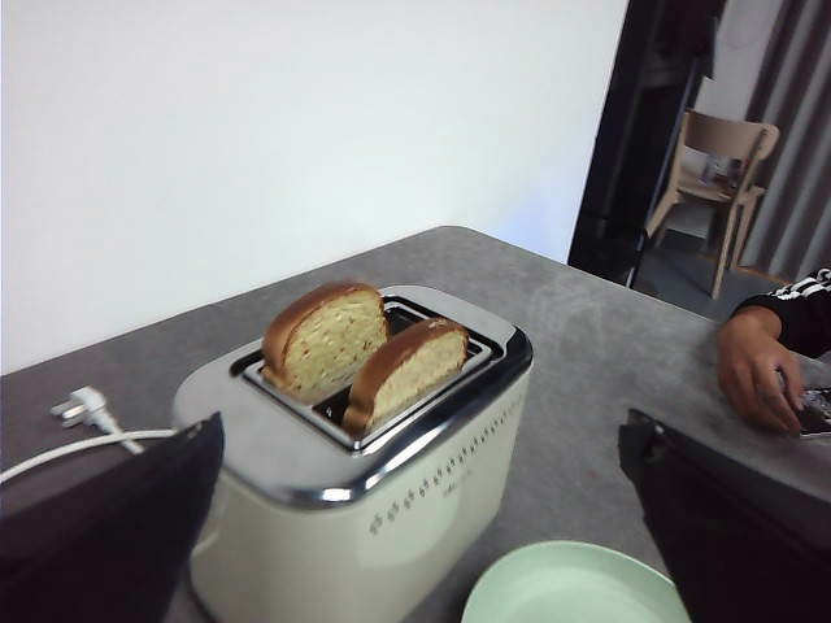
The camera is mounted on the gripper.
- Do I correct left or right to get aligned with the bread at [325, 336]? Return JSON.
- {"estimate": "left"}
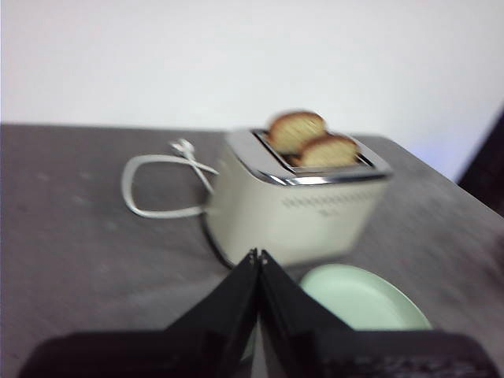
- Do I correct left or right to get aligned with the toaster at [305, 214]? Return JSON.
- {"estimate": "right"}
